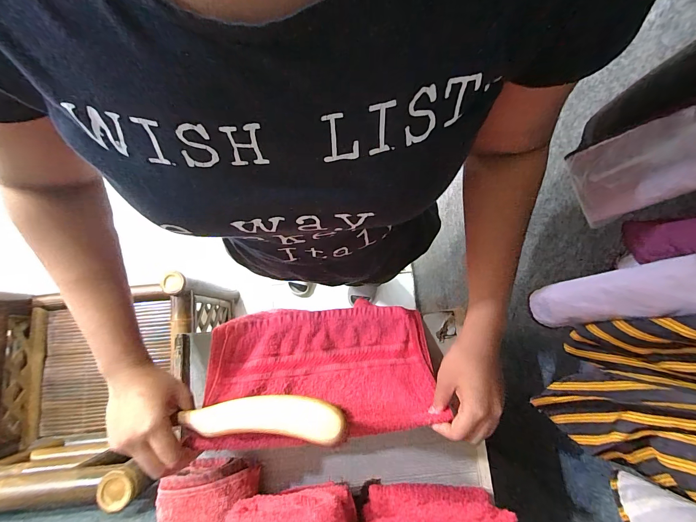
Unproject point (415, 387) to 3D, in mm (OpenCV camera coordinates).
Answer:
(84, 159, 405)

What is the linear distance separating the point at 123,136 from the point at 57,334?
112.7cm

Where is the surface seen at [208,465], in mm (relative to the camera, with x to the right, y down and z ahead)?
(-175, 256, 403)

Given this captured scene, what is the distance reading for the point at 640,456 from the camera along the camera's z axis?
0.232 metres

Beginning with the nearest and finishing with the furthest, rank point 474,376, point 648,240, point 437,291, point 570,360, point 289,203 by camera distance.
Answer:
1. point 289,203
2. point 648,240
3. point 474,376
4. point 570,360
5. point 437,291

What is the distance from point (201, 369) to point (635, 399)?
0.457 m

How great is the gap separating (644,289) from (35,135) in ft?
1.597

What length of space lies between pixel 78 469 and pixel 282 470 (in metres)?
0.541

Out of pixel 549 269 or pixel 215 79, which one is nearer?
pixel 215 79

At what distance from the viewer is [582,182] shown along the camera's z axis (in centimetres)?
30.6

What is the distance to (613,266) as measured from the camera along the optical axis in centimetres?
37.6

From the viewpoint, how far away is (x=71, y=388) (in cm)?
92.2

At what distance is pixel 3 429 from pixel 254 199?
3.861ft

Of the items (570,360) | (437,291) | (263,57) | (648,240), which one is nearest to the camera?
(263,57)

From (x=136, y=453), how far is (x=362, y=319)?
28.0 centimetres

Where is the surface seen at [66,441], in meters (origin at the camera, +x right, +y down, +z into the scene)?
(-0.788, 0.505, 0.903)

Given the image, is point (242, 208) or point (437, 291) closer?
point (242, 208)

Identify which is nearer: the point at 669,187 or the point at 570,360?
the point at 669,187

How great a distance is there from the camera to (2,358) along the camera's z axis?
0.888 meters

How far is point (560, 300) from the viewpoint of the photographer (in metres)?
0.296

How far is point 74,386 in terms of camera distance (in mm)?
926

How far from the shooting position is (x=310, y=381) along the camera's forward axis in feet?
1.364

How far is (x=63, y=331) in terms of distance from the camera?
982 millimetres
